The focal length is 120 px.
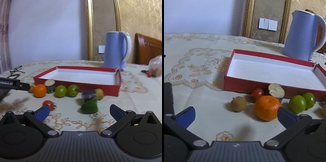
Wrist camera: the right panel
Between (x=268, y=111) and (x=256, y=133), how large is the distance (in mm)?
39

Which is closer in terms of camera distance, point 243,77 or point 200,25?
point 243,77

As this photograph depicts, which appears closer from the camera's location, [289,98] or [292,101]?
[292,101]

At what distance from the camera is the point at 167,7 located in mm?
749

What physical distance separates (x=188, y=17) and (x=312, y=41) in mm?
925

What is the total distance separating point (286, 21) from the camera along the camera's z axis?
0.975 m

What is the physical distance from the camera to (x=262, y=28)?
980mm

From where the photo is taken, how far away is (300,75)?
37.7 cm

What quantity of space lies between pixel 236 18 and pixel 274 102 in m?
0.968

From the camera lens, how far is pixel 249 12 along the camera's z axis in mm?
872

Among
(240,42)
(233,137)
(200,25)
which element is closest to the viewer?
(233,137)

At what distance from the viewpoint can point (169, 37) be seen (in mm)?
578

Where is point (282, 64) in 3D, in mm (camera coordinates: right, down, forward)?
(133, -55, 418)

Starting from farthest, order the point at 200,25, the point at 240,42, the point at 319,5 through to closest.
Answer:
the point at 319,5
the point at 200,25
the point at 240,42

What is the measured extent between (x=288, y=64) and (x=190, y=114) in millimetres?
378

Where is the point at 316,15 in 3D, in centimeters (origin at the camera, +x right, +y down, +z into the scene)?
(32.4, -28.3, 42.6)

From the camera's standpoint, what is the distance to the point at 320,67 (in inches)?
15.63

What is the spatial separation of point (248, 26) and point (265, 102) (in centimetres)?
87.7

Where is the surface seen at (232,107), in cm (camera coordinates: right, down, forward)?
(-2.1, 4.4, 20.5)

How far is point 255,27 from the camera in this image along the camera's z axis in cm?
96.6

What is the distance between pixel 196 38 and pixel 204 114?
1.760 feet

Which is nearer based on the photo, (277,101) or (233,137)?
(233,137)

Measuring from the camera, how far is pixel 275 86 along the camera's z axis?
23.6cm
